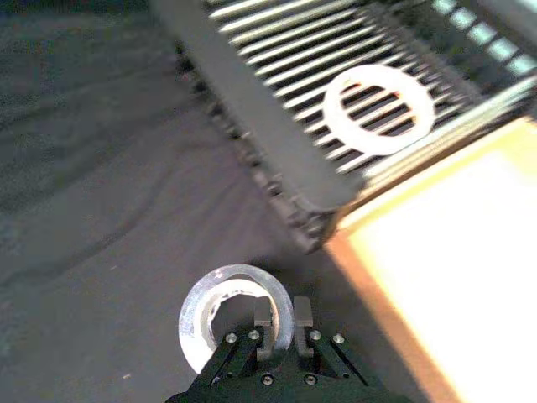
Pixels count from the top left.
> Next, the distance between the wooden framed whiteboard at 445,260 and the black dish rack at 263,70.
Around 9.1 inches
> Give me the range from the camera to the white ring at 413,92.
Around 12.1 inches
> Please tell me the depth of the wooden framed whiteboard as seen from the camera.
Around 9.9 inches
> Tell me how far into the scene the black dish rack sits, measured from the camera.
Around 12.3 inches
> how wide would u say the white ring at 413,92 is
Around 3.8 inches
